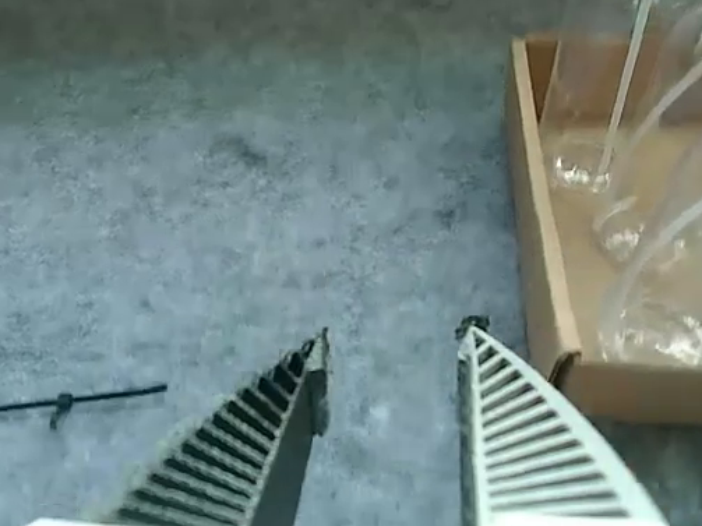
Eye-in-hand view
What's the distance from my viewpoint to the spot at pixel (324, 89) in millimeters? 308 millimetres
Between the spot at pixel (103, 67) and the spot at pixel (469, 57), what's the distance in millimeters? 189 millimetres
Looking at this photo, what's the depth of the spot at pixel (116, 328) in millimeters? 227 millimetres
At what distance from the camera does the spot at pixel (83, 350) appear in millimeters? 222 millimetres
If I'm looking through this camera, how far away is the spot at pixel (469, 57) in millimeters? 318 millimetres
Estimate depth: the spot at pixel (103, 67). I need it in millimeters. 330 millimetres
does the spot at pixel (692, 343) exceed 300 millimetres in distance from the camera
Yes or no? no
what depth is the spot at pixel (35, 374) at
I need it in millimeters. 217 millimetres
